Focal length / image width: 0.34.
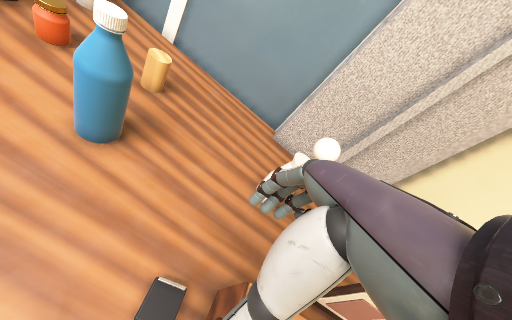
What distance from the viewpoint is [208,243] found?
0.35m

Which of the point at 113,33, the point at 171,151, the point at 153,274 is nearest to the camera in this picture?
the point at 113,33

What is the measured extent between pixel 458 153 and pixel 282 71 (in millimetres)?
613

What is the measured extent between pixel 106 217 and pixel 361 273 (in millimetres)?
350

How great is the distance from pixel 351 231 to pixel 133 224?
1.110ft

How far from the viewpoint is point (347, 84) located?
0.55 metres

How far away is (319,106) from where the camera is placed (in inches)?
23.76

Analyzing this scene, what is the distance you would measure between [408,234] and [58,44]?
0.64m

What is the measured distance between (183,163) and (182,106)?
0.632 feet

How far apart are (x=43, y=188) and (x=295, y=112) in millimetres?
649

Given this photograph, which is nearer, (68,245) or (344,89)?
(68,245)

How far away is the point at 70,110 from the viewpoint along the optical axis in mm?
346

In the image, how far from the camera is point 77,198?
0.28m

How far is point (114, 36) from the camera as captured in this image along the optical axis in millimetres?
235

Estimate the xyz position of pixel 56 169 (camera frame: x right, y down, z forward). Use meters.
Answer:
(-0.301, 0.014, 0.285)

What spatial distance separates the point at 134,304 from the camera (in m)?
0.25

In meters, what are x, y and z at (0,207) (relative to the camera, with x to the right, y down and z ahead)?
(-0.314, 0.058, 0.233)

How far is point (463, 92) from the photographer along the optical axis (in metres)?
0.48

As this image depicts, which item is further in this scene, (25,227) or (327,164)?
(25,227)

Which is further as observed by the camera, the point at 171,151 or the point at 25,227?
the point at 171,151

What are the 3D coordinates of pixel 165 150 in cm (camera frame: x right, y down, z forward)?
(-19.9, -2.1, 41.5)

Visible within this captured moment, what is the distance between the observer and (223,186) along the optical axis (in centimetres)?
45.1

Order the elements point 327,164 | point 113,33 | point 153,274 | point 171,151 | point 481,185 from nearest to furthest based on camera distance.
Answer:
point 327,164, point 113,33, point 153,274, point 171,151, point 481,185
